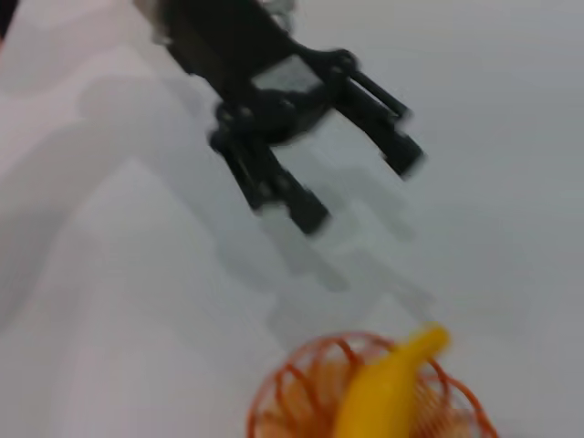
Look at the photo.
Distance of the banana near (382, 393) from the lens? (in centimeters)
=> 26.4
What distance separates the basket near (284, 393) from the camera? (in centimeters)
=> 28.5
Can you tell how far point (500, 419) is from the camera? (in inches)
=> 12.3
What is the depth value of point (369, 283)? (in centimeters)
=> 36.2
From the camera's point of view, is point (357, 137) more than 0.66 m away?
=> Nope
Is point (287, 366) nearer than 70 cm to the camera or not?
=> Yep
